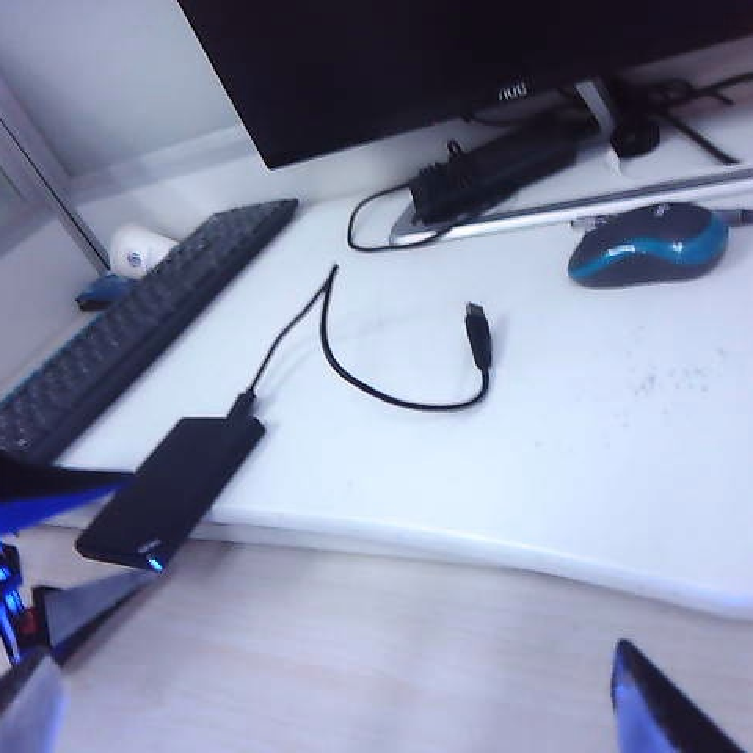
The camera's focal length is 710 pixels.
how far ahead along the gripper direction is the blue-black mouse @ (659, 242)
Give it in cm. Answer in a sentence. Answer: Projected onto the approach axis, the distance from the fingertips to the blue-black mouse @ (659, 242) comes to 34.6 cm.
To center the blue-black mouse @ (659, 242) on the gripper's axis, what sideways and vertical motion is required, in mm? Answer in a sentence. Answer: The alignment correction needed for the blue-black mouse @ (659, 242) in the tool frame is 153 mm right and 74 mm down.
